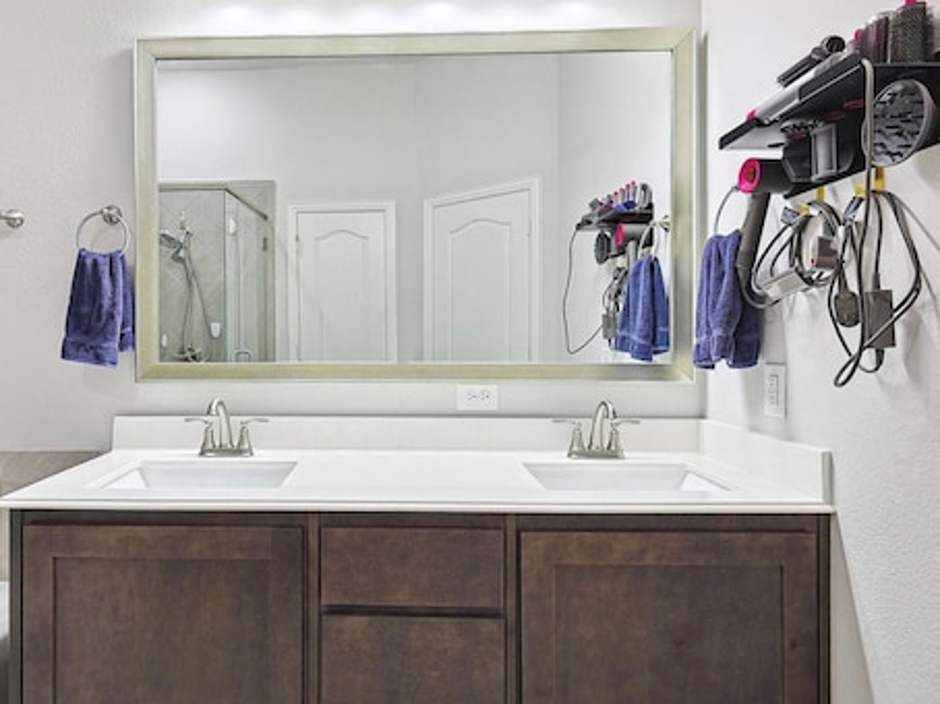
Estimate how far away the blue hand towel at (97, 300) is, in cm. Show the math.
Endpoints: (112, 250), (95, 366)
Real span: about 30.4 cm
Span in the image = sqrt((112 - 95)^2 + (366 - 250)^2) = 117 px
Focal length: about 770 px
Distance from the camera = focal length * real span / span in the image = 770 * 30.4 / 117 = 200.1 cm
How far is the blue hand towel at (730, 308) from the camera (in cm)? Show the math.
Endpoints: (735, 229), (728, 367)
Real span: about 30.5 cm
Span in the image = sqrt((735 - 728)^2 + (367 - 229)^2) = 138 px
Distance from the camera = focal length * real span / span in the image = 770 * 30.5 / 138 = 170.2 cm
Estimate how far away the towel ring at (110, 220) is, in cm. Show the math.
Endpoints: (75, 231), (130, 231)
Real span: about 15.0 cm
Span in the image = 130 - 75 = 55 px
Distance from the camera = focal length * real span / span in the image = 770 * 15.0 / 55 = 210.0 cm
